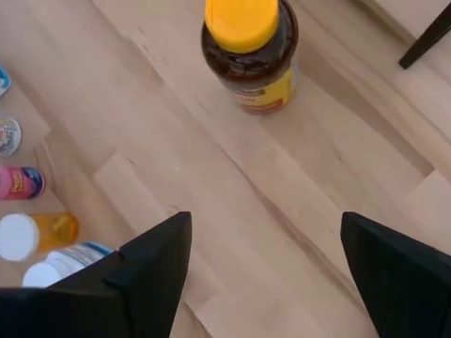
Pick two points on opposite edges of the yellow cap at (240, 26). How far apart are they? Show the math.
Physical size ≈ 4.4 cm
Endpoints: (207, 26), (276, 26)
Apparent size = 276 - 207 = 69 px
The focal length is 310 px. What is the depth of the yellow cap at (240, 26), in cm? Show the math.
Distance = focal length · physical size / apparent size = 310 · 4.4 / 69 = 19.8 cm
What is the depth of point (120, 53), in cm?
35.2
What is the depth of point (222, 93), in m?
0.328
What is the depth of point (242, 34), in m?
0.189
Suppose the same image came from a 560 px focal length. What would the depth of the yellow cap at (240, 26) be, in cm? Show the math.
Distance = focal length · physical size / apparent size = 560 · 4.4 / 69 = 35.7 cm
